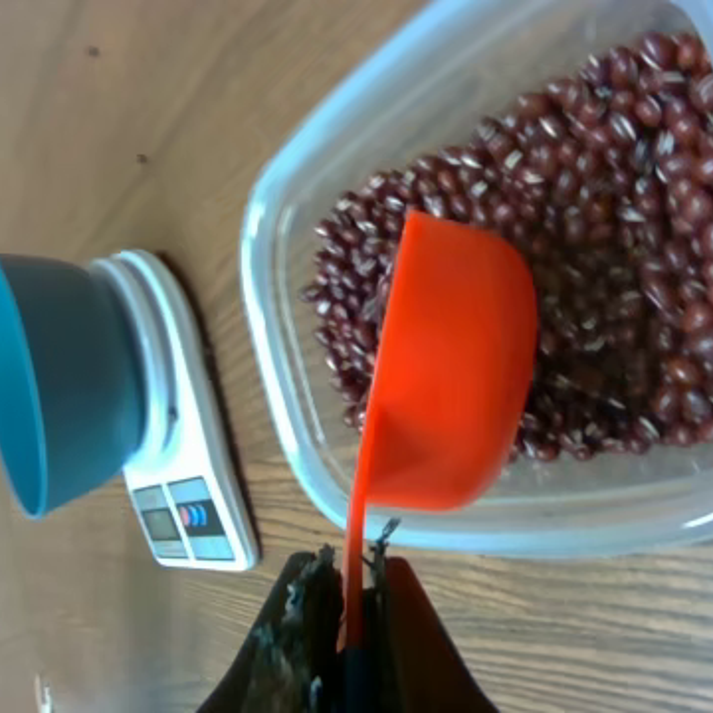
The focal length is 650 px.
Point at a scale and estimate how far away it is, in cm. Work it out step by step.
Pixel: (179, 472)
Endpoints: (121, 252), (206, 568)
Apparent size = √((206 − 121)² + (568 − 252)²) = 327 px
Actual size ≈ 21.0 cm
Depth = focal length × actual size / apparent size = 650 × 21.0 / 327 = 41.7 cm
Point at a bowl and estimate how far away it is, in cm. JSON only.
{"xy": [478, 50], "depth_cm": 13.8}
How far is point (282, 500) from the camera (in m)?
0.36
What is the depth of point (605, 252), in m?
0.16
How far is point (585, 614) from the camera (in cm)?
21.6
